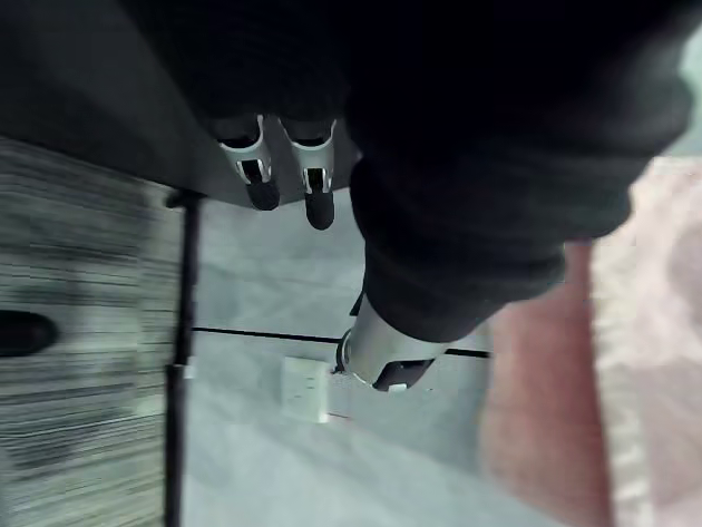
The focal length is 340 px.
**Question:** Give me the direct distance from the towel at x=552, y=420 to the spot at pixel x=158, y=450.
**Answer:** approximately 72.2 centimetres

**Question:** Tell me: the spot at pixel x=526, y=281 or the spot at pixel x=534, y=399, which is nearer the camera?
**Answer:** the spot at pixel x=526, y=281

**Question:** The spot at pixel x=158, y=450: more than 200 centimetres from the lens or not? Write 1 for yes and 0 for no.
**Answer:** 0

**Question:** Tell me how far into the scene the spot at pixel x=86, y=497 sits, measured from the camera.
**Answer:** approximately 58.9 centimetres

